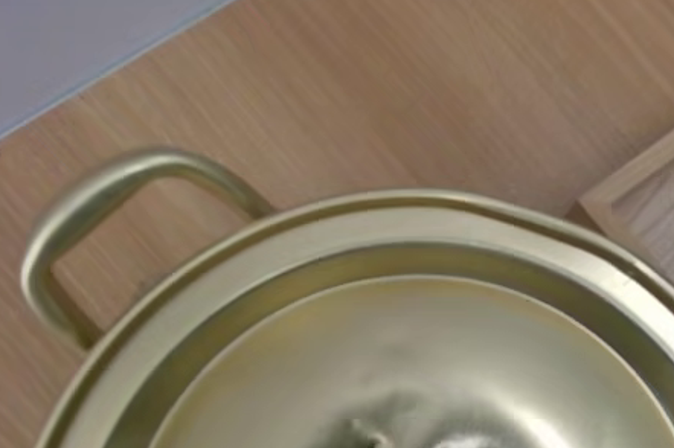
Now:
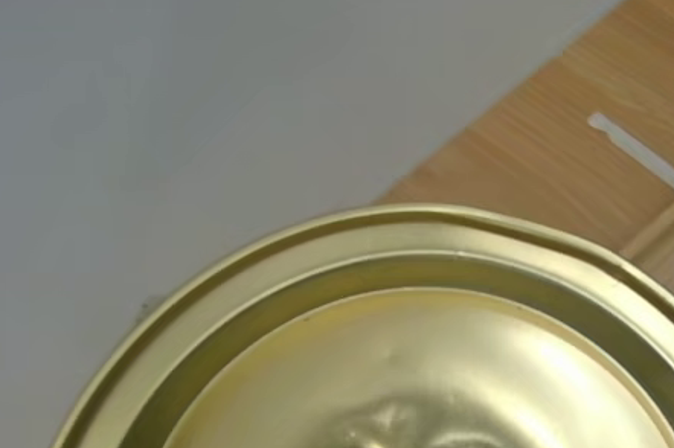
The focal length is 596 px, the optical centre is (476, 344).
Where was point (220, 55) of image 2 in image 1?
out of view
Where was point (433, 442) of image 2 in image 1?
moved
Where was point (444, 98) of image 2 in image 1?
out of view
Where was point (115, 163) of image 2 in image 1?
out of view
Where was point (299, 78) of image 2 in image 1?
out of view
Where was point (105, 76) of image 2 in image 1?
out of view
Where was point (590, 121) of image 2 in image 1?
out of view
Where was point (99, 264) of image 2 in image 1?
out of view
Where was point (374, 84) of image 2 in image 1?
out of view
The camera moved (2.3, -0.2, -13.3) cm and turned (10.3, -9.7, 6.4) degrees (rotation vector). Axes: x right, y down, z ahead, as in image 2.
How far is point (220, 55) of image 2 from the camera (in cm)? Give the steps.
In image 1: out of view, so can't triangulate
Depth by eye ≈ 45.6 cm
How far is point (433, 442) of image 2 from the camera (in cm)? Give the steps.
In image 1: it moved, so can't triangulate
Depth by eye ≈ 13.7 cm
